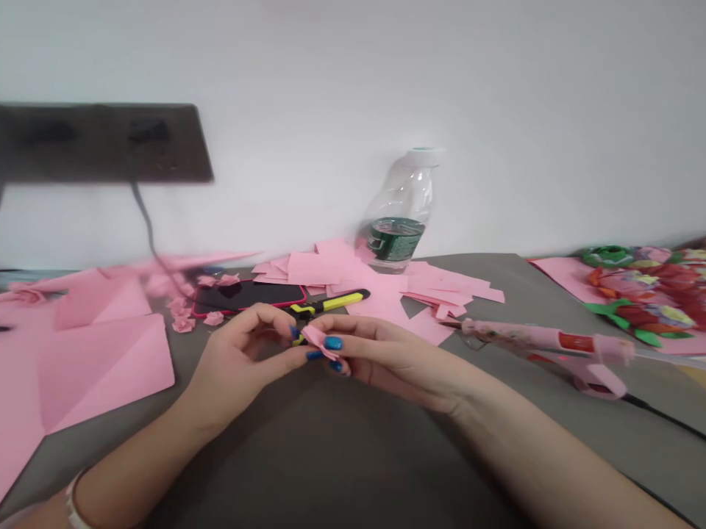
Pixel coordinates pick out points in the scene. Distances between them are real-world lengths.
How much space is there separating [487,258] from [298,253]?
0.32 meters

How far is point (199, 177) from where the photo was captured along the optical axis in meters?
0.21

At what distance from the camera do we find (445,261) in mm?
443

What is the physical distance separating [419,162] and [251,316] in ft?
0.83

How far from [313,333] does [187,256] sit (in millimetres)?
267

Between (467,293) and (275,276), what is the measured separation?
0.26 m

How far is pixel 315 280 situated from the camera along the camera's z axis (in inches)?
12.94

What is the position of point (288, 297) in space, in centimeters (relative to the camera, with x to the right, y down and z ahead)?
(-9.0, 6.3, 31.5)

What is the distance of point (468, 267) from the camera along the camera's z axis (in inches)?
17.16

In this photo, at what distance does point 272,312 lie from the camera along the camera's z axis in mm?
172

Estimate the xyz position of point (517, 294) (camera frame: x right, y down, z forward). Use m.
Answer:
(0.219, 0.056, 0.406)

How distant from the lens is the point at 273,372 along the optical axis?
154 millimetres

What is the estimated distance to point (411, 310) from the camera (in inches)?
13.12

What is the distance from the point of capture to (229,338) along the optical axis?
0.15 metres

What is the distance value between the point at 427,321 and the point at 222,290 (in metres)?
0.28

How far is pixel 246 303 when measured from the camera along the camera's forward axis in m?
0.30

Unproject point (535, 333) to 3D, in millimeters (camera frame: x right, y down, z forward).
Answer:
(152, 81, 258)
